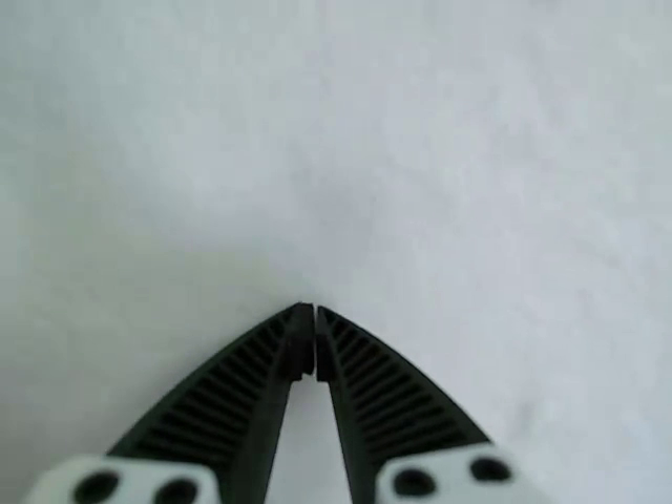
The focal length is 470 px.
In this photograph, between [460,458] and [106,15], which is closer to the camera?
[460,458]

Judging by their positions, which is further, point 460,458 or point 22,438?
point 22,438

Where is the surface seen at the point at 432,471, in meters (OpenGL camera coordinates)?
(0.015, -0.035, -0.075)

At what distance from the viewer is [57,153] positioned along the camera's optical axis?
13.3 cm

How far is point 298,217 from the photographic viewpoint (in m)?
0.139

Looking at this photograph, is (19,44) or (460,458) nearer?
(460,458)

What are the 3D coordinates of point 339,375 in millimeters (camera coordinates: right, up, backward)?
(1, -27, -102)

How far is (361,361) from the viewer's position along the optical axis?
4.21 inches

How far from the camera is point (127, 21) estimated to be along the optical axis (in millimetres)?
129

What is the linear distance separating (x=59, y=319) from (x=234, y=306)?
0.168 feet

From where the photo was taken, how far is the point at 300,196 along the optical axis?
0.138m

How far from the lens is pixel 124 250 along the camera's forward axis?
13.7 cm

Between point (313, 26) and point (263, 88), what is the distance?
0.022 meters

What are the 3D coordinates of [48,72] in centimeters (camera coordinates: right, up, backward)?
(-7.9, 4.9, -13.0)

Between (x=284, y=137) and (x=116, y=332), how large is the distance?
0.248 ft

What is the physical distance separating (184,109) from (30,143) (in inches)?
1.72

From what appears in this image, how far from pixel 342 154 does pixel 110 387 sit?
98 millimetres

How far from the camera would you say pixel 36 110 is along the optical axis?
0.431 feet

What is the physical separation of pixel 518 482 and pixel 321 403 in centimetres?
7.9

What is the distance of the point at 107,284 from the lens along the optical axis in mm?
138

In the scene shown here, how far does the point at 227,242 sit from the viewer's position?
0.138 m
